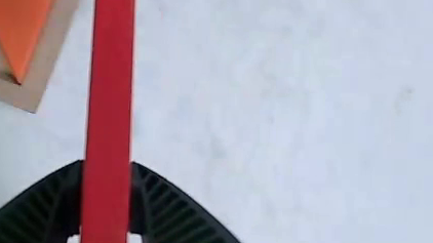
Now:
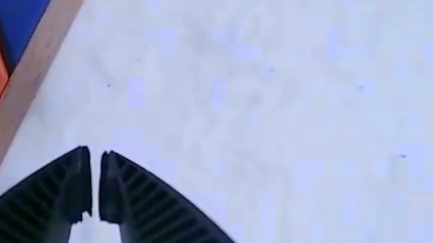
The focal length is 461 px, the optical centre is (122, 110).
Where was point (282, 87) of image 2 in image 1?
[316, 9]
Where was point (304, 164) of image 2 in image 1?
[322, 76]
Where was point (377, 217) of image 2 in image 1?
[377, 125]
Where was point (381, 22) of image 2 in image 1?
out of view
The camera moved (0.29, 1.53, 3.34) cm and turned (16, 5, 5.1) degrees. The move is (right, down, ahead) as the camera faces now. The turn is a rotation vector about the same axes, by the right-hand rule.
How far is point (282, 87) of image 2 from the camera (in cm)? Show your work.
In image 1: (316, 9)
Lens distortion: small
Corrected for the turn = (316, 9) rotated by (-16, -5, -5.1) degrees = (262, 126)
Shift in y = 126 - 87 = 39 px
Pixels from centre = 126 - 110 = 16 px
Depth = (focal length × move down - pixels from centre × move ahead) / shift = (461 × 1.53 - 16 × 3.34) / 39 = (705.33 - 53.44) / 39 = 651.89 / 39 = 16.7 cm
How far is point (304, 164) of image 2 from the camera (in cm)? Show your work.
In image 1: (322, 76)
Lens distortion: small
Corrected for the turn = (322, 76) rotated by (-16, -5, -5.1) degrees = (280, 189)
Shift in y = 189 - 164 = 25 px
Pixels from centre = 189 - 110 = 79 px
Depth = (focal length × move down - pixels from centre × move ahead) / shift = (461 × 1.53 - 79 × 3.34) / 25 = (705.33 - 263.86) / 25 = 441.47 / 25 = 17.7 cm
